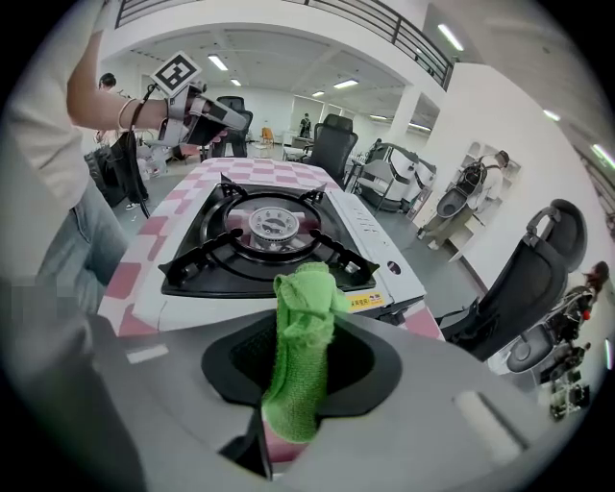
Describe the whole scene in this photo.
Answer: A gripper holds a green cloth in front of a portable gas stove on a checkered table. A person stands at the left with a device bearing a black and white square marker by their hand. Behind them is a bright, white-walled office with black chairs, ceiling lights and a few other people.
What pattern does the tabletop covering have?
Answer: Pink and white checks
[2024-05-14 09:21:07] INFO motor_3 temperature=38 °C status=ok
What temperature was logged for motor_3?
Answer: The logged temperature for motor_3 was 38 °C.
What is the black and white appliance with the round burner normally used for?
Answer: It is normally used for heating pots and pans to cook food.
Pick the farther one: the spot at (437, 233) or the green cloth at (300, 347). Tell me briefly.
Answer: The spot at (437, 233) sits farther back.
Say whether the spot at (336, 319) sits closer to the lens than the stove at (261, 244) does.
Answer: yes
